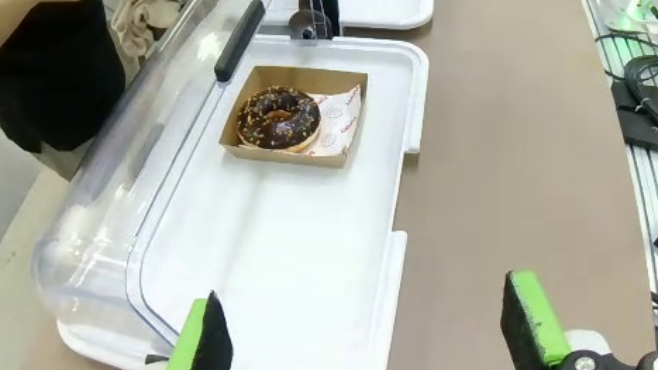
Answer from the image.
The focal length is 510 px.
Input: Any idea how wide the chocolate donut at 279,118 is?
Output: Looks like 9.2 centimetres.
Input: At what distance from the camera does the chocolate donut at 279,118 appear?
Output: It's about 56.0 centimetres away.
